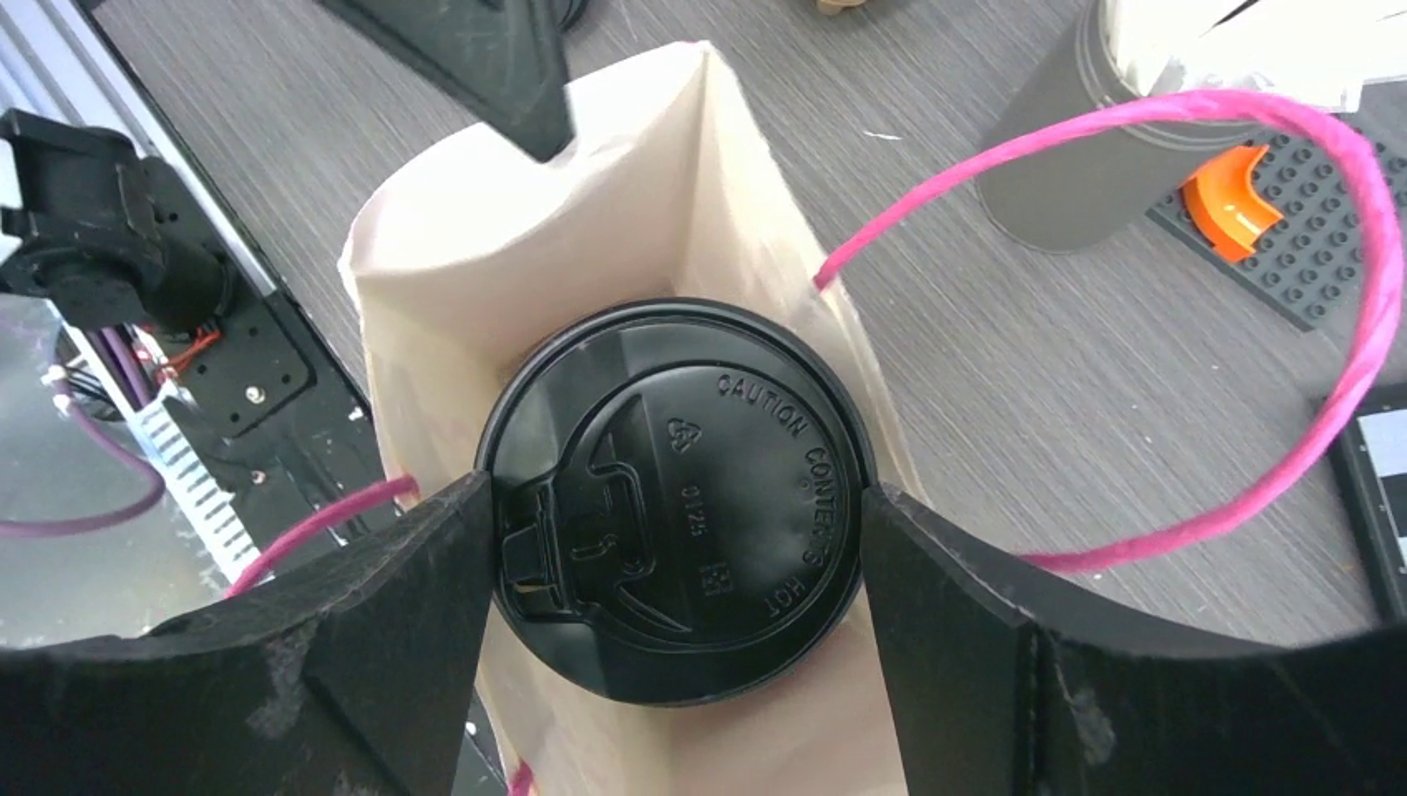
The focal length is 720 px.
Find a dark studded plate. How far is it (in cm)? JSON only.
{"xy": [1309, 249], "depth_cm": 44.7}
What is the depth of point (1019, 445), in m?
0.444
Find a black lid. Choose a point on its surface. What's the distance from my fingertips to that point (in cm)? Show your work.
Where the fingertips would meet: at (680, 494), depth: about 14.9 cm
Black lid: at (672, 499), depth: about 14.3 cm
Forward = object depth - fingertip depth = 14.3 - 14.9 = -0.6 cm
Right of the fingertips: about -0.1 cm
Down from the fingertips: about 0.0 cm
Distance = sqrt(forward^2 + right^2 + down^2) = sqrt((-0.6)^2 + (-0.1)^2 + 0.0^2) = 0.6 cm
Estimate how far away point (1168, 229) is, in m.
0.459
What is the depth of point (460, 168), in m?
0.182
